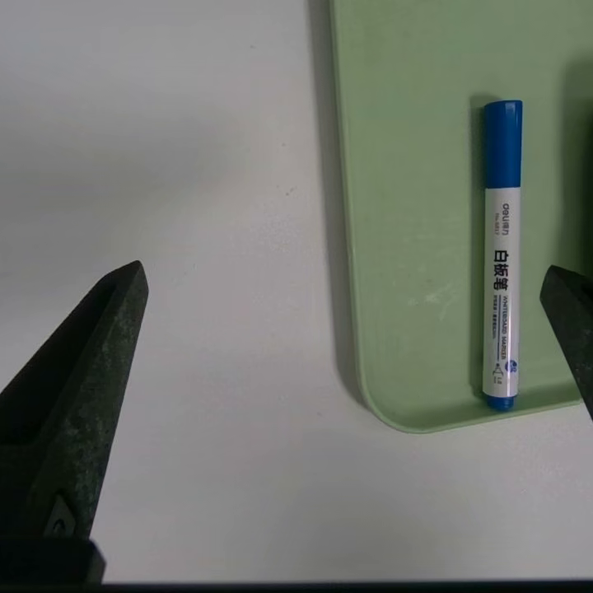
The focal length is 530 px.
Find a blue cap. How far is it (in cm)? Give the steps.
Pixel: (502, 112)
Edges: (502, 100), (502, 187)
Size in pixels = 187 - 100 = 87 px
True size ≈ 3.7 cm
Distance = focal length · true size / size in pixels = 530 · 3.7 / 87 = 22.5 cm
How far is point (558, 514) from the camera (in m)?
0.295
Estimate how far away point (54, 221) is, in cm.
21.6
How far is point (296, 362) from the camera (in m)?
0.247
